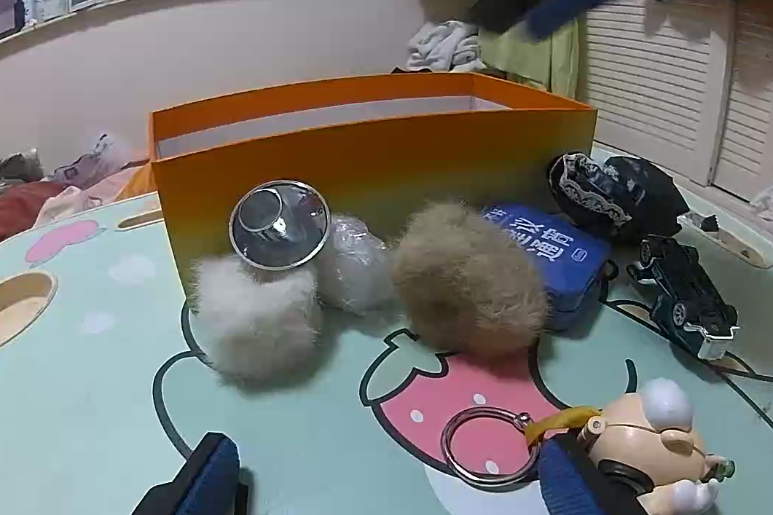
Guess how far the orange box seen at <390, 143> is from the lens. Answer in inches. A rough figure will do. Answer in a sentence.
The z-distance from the camera to the orange box seen at <390, 143> is 7 inches.
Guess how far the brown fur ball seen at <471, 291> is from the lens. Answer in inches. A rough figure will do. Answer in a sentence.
The z-distance from the camera to the brown fur ball seen at <471, 291> is 6 inches.
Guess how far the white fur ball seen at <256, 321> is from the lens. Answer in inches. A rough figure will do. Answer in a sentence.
The z-distance from the camera to the white fur ball seen at <256, 321> is 5 inches.
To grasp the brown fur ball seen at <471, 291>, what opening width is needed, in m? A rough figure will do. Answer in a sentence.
The real-world width of the brown fur ball seen at <471, 291> is close to 0.06 metres.
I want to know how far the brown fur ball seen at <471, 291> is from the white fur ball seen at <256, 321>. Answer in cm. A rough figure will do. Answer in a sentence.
The real-world distance between the brown fur ball seen at <471, 291> and the white fur ball seen at <256, 321> is approximately 7 centimetres.
